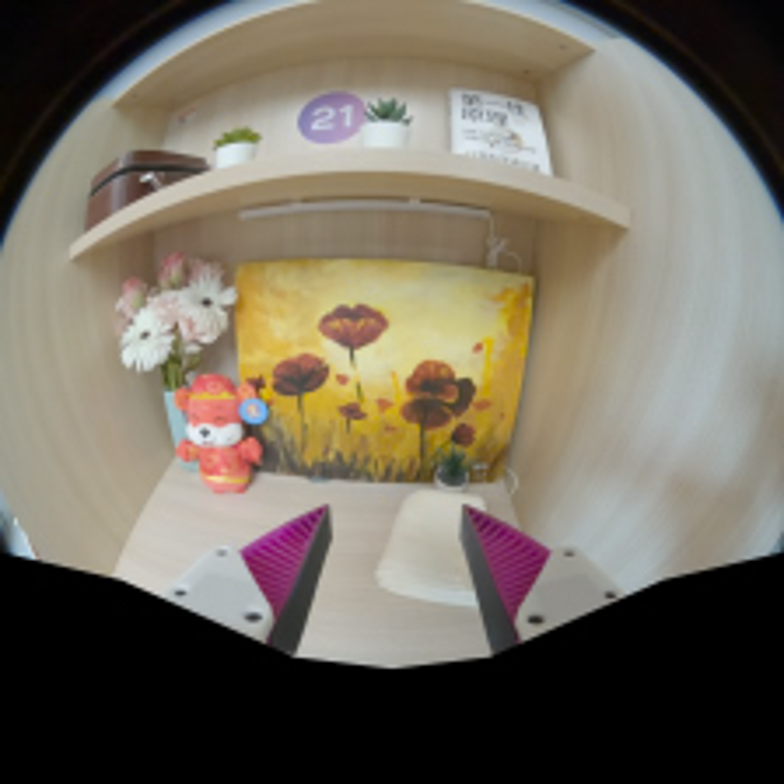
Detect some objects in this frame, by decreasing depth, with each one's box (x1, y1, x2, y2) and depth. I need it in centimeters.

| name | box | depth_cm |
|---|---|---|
| small potted succulent | [434, 424, 476, 494] | 51.1 |
| yellow poppy painting | [234, 259, 536, 483] | 48.6 |
| light blue vase | [164, 392, 200, 472] | 46.1 |
| red plush toy | [175, 374, 266, 494] | 44.4 |
| cream plastic object | [374, 490, 486, 606] | 38.2 |
| flower bouquet | [116, 252, 238, 392] | 36.8 |
| cream plastic object | [514, 546, 623, 640] | 6.9 |
| cream plastic object | [164, 546, 276, 644] | 6.9 |

